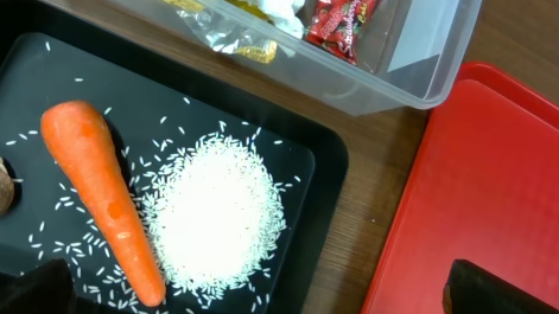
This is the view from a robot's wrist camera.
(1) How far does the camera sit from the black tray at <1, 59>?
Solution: 26.0 cm
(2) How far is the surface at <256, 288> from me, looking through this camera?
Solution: 30.3 cm
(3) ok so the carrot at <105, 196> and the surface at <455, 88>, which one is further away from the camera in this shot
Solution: the surface at <455, 88>
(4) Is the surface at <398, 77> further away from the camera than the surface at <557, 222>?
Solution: no
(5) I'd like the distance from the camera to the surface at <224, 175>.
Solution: 30.1 cm
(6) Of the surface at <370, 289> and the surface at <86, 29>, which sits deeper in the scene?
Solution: the surface at <370, 289>
